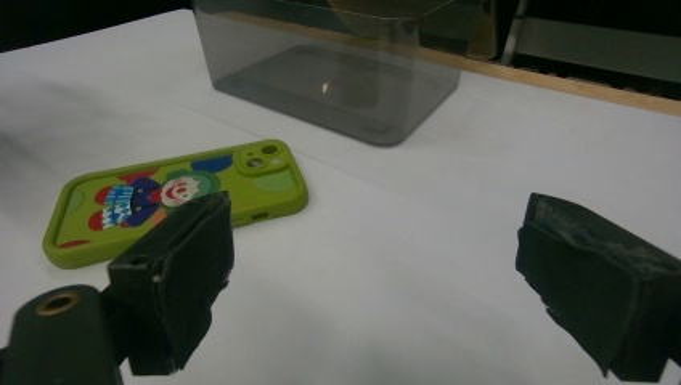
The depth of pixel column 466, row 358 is 16 cm.
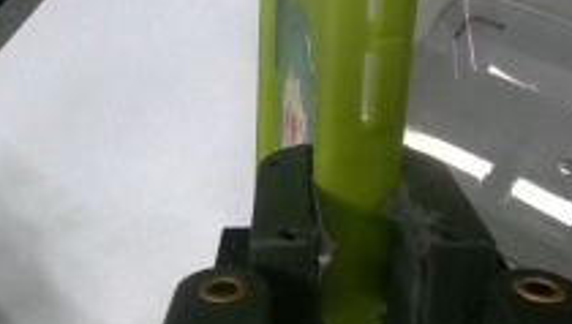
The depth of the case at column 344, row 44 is 9 cm.
